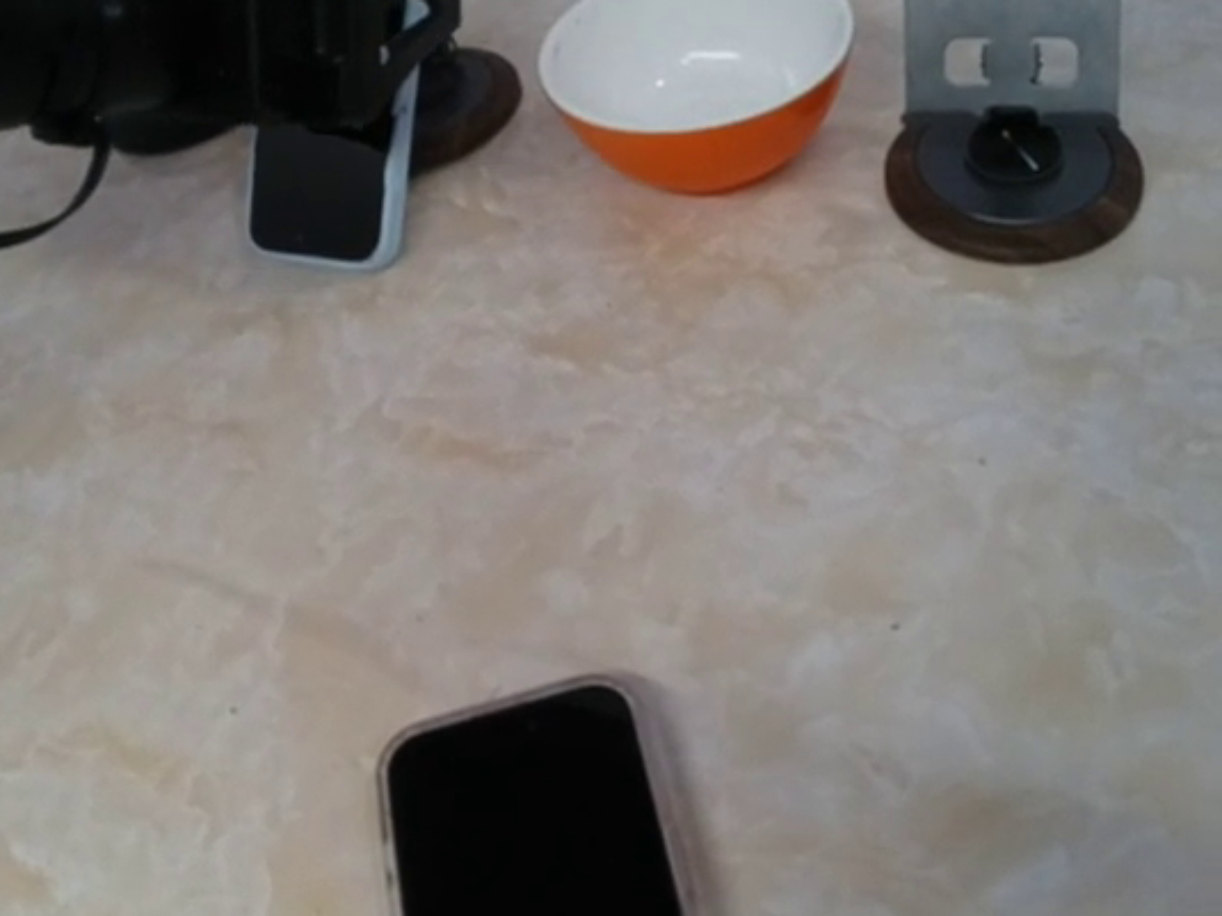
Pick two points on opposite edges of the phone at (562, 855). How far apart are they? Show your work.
Real size ≈ 7.4 cm
Endpoints: (388, 876), (670, 843)
Apparent size = √((670 − 388)² + (876 − 843)²) = 284 px
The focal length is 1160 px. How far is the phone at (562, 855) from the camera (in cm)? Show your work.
Depth = focal length × real size ÷ apparent size = 1160 × 7.4 ÷ 284 = 30.2 cm
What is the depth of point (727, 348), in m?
0.39
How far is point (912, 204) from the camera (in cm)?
39.8
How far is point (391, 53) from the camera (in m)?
0.38
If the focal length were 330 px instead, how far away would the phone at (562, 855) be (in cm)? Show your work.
Depth = focal length × real size ÷ apparent size = 330 × 7.4 ÷ 284 = 8.6 cm
